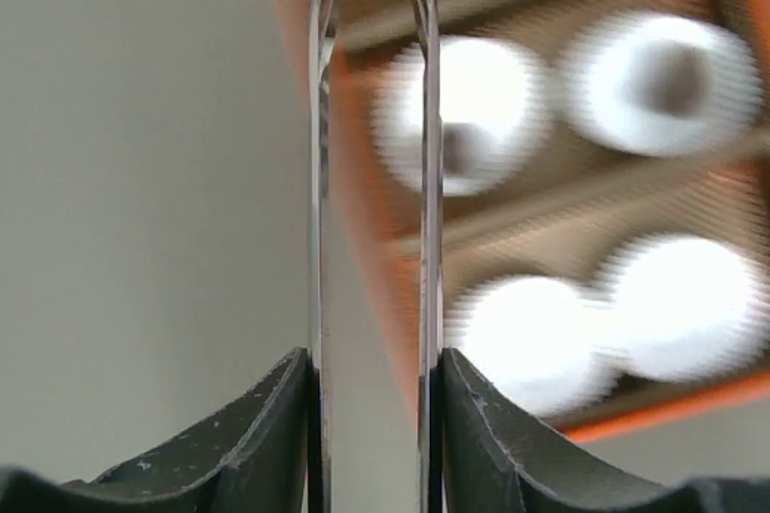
How far forward is the orange box at pixel (717, 396), measured from the fingertips along where the gripper points? Report lengths in centimeters. Answer: 5.0 cm
